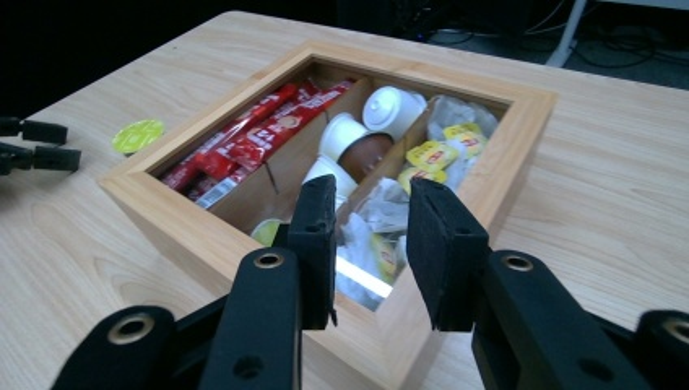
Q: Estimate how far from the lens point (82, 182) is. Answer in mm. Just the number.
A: 377
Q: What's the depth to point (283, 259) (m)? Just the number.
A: 0.072
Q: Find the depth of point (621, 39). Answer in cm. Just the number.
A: 162.6
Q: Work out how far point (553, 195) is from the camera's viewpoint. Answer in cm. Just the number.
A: 29.3
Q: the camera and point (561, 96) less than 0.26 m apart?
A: No
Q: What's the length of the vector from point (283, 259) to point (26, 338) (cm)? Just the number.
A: 30.7
